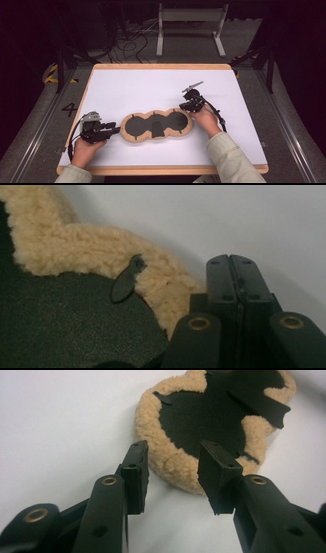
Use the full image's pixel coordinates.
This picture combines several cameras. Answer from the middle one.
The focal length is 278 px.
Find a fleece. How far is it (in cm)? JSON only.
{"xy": [61, 245], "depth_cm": 15.6}
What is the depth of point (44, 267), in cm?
15.9
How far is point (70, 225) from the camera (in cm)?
16.2
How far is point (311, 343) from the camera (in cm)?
6.7
